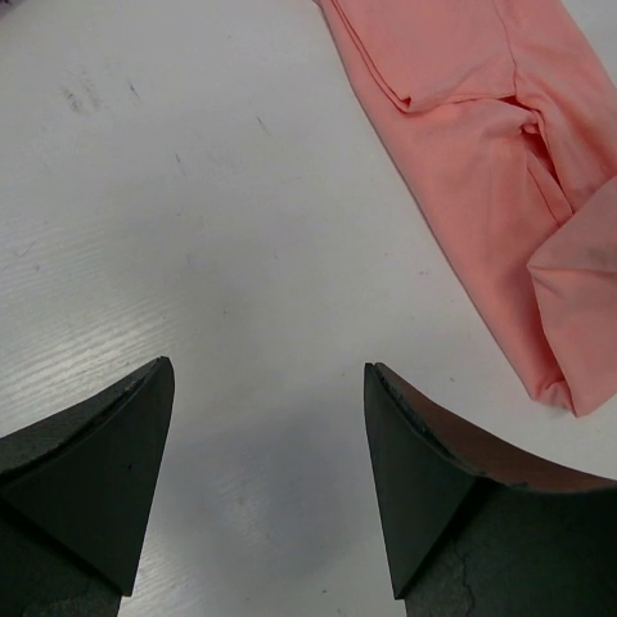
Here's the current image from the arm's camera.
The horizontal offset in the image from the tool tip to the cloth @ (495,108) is 15.8 cm right.
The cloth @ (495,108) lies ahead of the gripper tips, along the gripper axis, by 27.3 cm.
